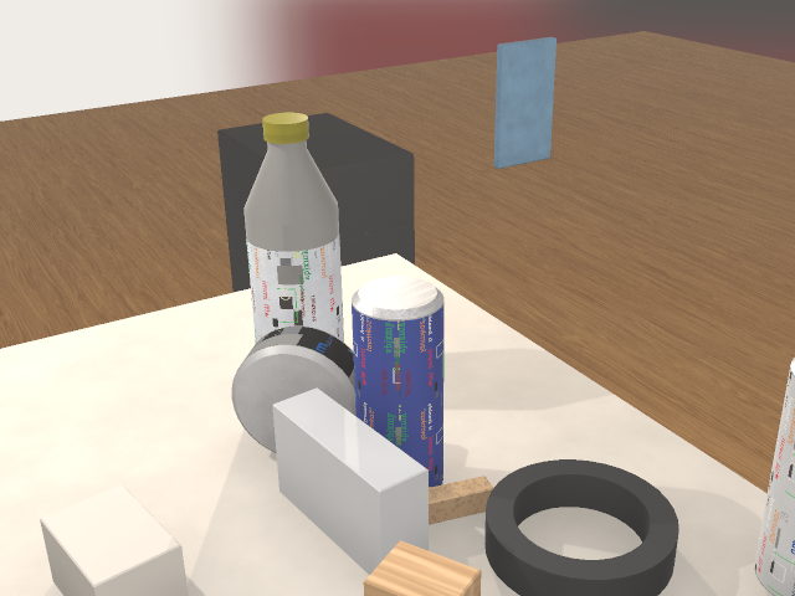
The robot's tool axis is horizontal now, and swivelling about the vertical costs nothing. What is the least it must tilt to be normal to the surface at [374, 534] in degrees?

0

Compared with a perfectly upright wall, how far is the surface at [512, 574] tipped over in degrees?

0

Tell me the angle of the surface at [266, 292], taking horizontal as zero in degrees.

90

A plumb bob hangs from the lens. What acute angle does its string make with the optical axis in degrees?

65

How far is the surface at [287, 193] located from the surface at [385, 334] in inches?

5.9

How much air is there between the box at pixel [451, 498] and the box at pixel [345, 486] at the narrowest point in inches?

0.5

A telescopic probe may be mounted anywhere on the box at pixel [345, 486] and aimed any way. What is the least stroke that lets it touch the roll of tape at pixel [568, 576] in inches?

1.3

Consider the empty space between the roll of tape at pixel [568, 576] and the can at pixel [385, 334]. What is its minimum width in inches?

1.5

